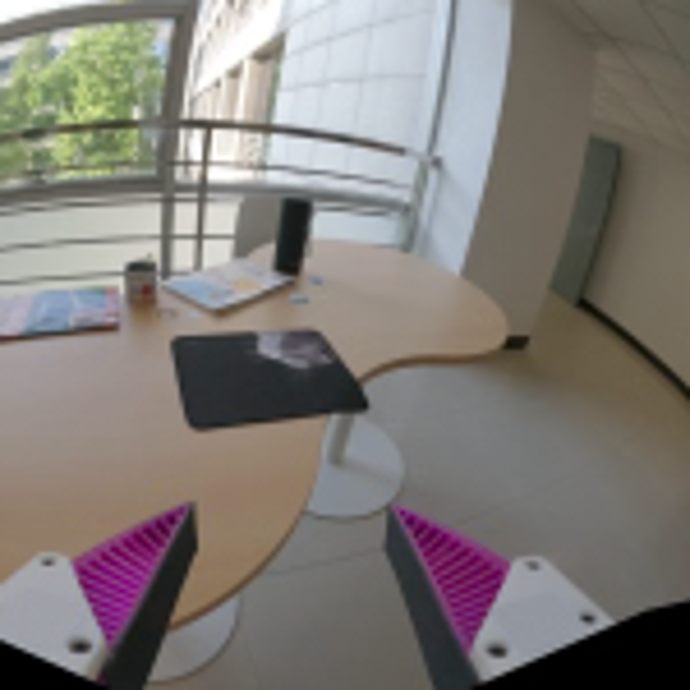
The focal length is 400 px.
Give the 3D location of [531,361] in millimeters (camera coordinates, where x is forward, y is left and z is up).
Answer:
(2761, -1391, -104)

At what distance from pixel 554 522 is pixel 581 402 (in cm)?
125.3

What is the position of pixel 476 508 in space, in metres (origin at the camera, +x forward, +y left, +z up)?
(1.470, -0.547, -0.643)

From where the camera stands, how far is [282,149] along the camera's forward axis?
6.799ft

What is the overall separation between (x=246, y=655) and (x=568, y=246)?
16.899 feet

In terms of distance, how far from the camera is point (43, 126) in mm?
1373

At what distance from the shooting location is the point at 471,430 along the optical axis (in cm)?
191.1

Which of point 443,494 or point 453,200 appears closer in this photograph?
point 443,494

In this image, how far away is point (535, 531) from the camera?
4.590ft

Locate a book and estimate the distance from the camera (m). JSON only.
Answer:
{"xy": [52, 310], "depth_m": 0.682}

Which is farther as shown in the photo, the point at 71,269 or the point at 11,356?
the point at 71,269

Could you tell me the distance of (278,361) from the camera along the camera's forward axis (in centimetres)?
70.8

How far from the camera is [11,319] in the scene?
62.0 centimetres

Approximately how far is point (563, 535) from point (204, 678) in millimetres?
1467

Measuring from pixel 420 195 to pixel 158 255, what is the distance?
166.2 centimetres

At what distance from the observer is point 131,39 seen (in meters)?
1.363

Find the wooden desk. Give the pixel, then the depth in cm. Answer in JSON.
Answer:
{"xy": [52, 425], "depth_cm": 44.7}

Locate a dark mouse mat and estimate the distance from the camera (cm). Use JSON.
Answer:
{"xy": [264, 374], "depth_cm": 66.4}

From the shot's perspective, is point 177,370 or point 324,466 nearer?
point 177,370

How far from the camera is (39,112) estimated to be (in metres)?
1.334

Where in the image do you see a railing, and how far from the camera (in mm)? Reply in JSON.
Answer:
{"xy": [98, 149], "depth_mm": 1586}
